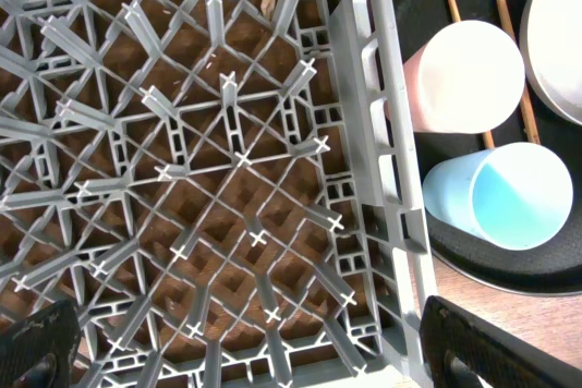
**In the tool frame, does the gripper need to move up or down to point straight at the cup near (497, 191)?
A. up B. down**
B.

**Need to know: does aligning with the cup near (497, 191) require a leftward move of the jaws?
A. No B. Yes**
A.

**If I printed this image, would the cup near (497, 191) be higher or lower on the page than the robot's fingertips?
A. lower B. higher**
B.

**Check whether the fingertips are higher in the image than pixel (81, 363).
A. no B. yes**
B.

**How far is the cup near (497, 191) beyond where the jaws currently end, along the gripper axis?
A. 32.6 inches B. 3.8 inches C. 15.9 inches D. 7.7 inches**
D.

